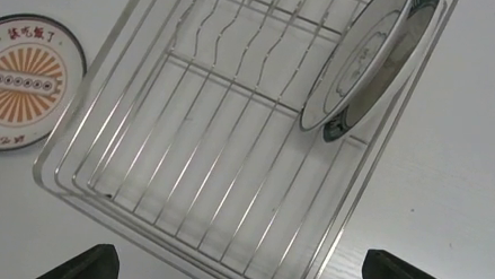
Left of the end effector or right of it, where's the dish rack near x=177, y=146?

Pretty sure it's left.

What's the range from the camera to the dish rack near x=177, y=146? Answer in millimeters.

It's 550 millimeters away.

